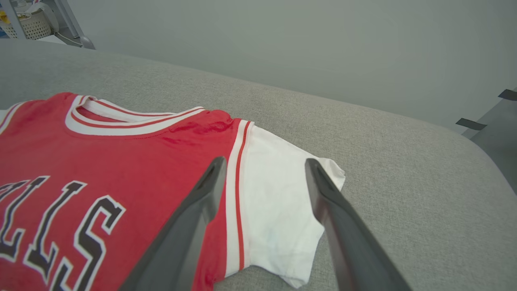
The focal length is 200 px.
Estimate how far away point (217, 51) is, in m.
0.478
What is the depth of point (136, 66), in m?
0.320
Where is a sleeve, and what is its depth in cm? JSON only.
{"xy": [282, 229], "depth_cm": 17.2}
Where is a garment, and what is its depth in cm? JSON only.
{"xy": [105, 163], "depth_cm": 17.3}
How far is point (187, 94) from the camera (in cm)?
28.1
